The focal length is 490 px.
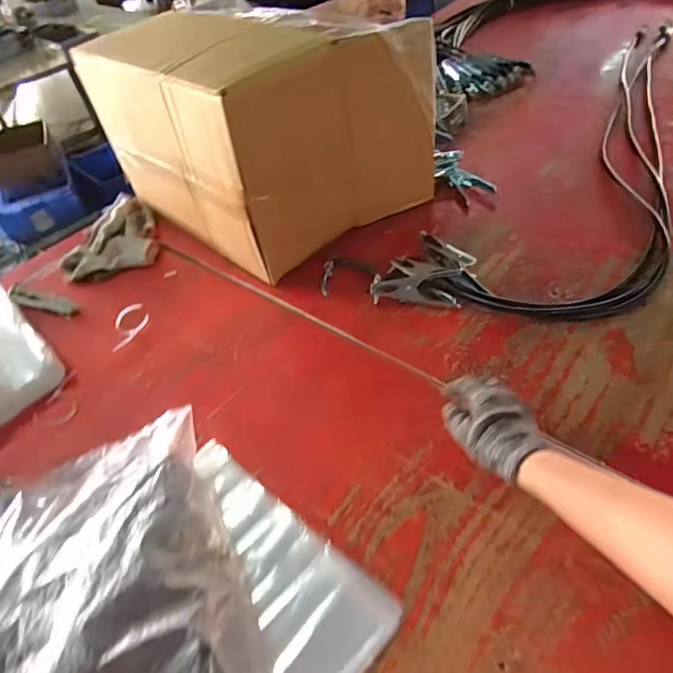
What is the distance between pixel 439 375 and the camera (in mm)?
669

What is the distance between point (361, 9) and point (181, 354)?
0.873 meters

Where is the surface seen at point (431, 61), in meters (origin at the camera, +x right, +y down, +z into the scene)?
(0.142, -0.409, 0.735)

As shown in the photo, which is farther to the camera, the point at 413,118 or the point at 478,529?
the point at 413,118

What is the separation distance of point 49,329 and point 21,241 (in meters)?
1.645

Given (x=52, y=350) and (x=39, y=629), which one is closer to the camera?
(x=39, y=629)

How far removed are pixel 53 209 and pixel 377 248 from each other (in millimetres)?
1919

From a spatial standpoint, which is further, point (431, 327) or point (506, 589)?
point (431, 327)

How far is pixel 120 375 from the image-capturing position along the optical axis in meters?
0.733

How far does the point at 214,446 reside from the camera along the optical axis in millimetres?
618

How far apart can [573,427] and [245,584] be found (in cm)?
40.3

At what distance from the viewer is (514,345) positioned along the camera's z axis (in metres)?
0.665

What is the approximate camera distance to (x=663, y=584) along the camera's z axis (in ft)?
1.106

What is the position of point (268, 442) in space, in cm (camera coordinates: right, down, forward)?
(-8.7, 13.6, 63.3)

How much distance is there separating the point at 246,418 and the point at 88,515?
211 mm

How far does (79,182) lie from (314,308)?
2.111m

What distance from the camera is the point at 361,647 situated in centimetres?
46.2

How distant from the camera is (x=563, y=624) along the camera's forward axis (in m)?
0.451

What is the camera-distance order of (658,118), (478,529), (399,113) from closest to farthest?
1. (478,529)
2. (399,113)
3. (658,118)

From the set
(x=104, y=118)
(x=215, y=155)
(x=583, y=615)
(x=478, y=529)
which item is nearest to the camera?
(x=583, y=615)

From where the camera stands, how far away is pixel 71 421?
26.84 inches

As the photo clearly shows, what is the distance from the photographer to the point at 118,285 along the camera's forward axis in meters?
0.873

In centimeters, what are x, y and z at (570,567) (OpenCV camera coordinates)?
(22.8, 22.4, 48.0)
